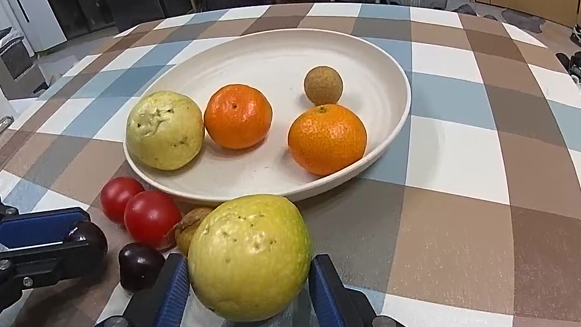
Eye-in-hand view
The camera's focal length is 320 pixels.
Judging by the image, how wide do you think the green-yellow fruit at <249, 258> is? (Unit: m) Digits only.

0.046

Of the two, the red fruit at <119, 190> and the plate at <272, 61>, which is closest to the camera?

red fruit

